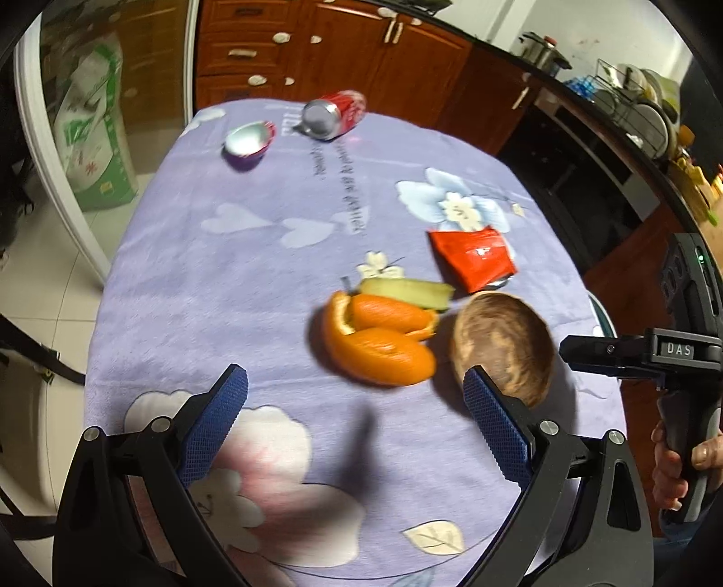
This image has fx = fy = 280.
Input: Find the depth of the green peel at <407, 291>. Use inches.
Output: 8.5 in
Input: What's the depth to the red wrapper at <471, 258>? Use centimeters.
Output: 24.4 cm
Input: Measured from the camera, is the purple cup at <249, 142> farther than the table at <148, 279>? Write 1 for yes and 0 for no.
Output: 1
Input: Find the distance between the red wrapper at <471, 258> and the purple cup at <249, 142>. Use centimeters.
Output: 25.5 cm
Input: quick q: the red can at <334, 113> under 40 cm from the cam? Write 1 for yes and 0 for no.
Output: 1
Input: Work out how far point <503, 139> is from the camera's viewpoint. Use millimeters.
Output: 867 mm
